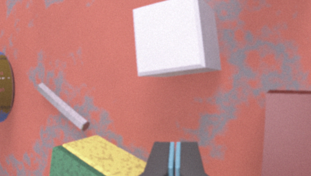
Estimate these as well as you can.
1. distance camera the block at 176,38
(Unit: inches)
roughly 3.7 inches
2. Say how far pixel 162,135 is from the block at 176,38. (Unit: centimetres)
roughly 5.7 centimetres
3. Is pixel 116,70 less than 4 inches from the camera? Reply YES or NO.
NO
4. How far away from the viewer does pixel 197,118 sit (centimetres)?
roughly 12.1 centimetres
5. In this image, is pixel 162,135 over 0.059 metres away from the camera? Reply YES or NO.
YES
